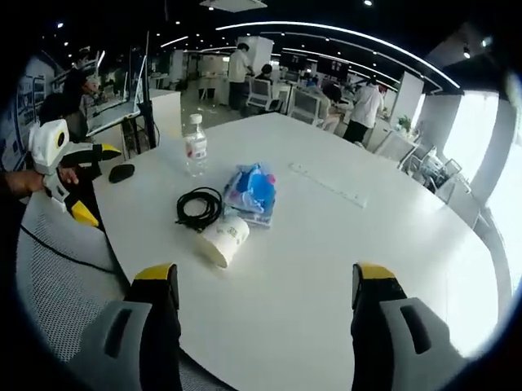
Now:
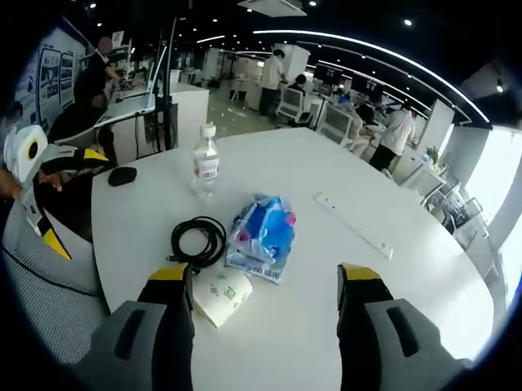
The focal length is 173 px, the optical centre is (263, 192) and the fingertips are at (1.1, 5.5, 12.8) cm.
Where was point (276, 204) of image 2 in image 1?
[256, 169]
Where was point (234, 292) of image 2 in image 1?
[235, 231]
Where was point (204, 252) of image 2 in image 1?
[205, 212]
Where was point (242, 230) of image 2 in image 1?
[233, 191]
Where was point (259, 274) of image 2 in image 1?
[252, 220]
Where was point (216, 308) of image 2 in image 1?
[224, 243]
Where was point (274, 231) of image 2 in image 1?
[258, 189]
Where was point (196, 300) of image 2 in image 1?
[207, 242]
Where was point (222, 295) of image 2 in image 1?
[226, 233]
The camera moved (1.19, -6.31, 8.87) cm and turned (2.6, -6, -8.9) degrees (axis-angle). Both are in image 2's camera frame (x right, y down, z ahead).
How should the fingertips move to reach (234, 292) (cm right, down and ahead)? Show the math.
In image 1: (235, 231)
Lens distortion: too large to triangulate
Estimated depth ≈ 20.9 cm
Right of the camera ≈ -4.0 cm
Down from the camera ≈ 13.9 cm
From the fingertips = (right, down, depth) - fingertips = (-4.0, 13.9, 20.9) - (1.1, 5.5, 12.8) = (-5.1, 8.4, 8.1) cm
Would closing now pinch that exact spot? no
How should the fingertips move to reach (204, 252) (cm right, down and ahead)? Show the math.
In image 1: (205, 212)
Lens distortion: too large to triangulate
Estimated depth ≈ 29.2 cm
Right of the camera ≈ -10.8 cm
Down from the camera ≈ 10.9 cm
From the fingertips = (right, down, depth) - fingertips = (-10.8, 10.9, 29.2) - (1.1, 5.5, 12.8) = (-11.9, 5.4, 16.4) cm
Would closing now pinch that exact spot? no
